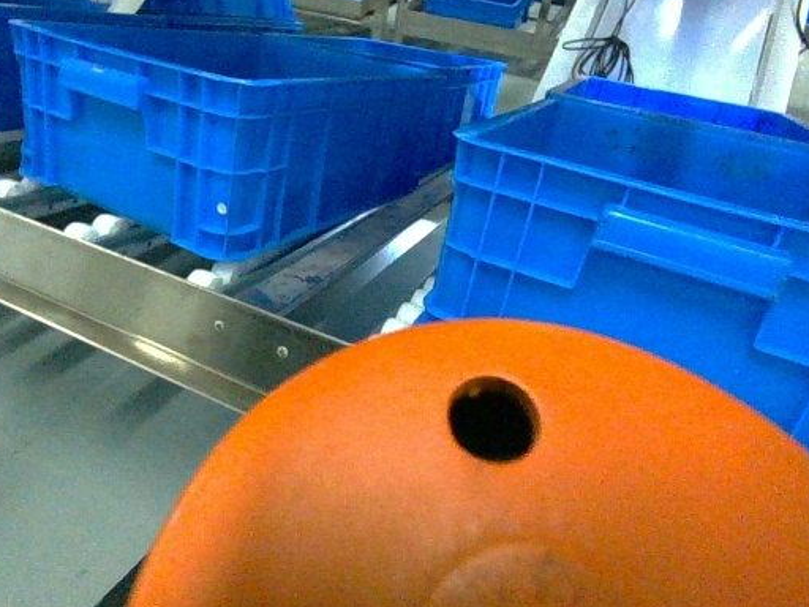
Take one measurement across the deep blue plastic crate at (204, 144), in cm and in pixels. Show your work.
Actual size ≈ 45.0 cm
Endpoints: (26, 135), (411, 156)
Size in pixels = √((411 − 26)² + (156 − 135)²) = 386 px
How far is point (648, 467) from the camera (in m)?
0.071
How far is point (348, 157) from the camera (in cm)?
68.6
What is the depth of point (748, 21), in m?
1.254
